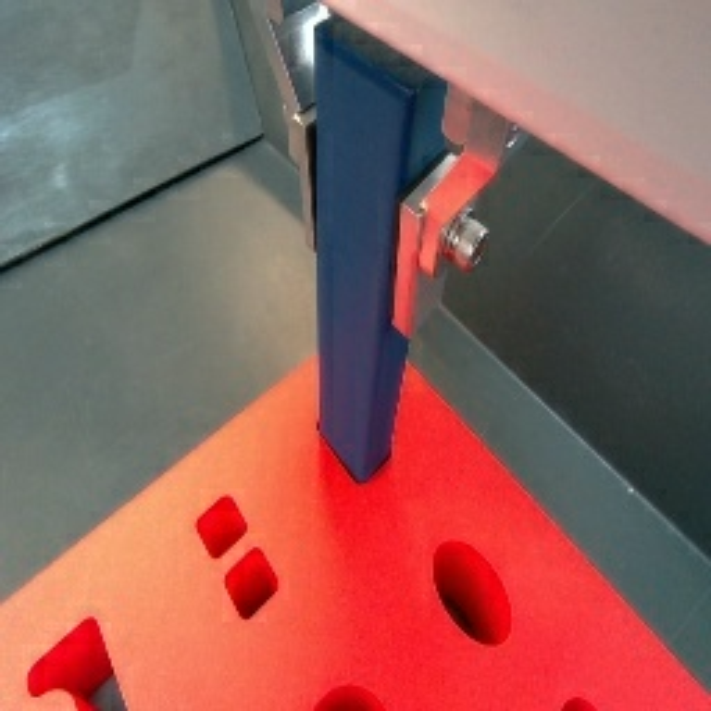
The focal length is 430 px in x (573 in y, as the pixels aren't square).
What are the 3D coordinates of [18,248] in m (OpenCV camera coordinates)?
(-0.263, -0.064, 0.342)

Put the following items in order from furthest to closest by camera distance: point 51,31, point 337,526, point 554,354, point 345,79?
point 51,31 > point 554,354 > point 337,526 > point 345,79

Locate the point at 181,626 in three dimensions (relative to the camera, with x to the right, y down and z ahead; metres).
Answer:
(-0.066, 0.081, 0.172)

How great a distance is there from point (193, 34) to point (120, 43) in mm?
65

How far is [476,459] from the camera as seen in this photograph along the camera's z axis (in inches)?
8.38

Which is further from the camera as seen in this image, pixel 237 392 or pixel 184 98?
pixel 184 98

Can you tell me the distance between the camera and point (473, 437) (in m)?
0.219

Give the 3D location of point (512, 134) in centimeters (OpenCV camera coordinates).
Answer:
(3.6, -3.6, 9.4)

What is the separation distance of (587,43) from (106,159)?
410 mm

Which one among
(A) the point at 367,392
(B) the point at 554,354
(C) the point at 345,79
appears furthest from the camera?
(B) the point at 554,354

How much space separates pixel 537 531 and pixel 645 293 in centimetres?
12.3

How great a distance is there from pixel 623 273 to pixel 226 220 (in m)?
0.299

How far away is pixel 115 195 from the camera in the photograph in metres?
0.377

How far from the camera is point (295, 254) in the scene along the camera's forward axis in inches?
14.13

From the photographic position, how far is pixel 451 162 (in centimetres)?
11.8

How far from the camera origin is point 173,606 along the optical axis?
17.5 centimetres

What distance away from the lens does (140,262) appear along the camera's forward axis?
348 mm

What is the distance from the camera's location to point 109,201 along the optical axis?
0.375 meters

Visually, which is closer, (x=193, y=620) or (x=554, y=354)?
(x=193, y=620)

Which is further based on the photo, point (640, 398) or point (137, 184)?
point (137, 184)

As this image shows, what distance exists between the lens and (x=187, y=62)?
0.410 meters

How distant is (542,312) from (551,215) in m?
0.046

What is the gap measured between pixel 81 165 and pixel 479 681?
40.5cm
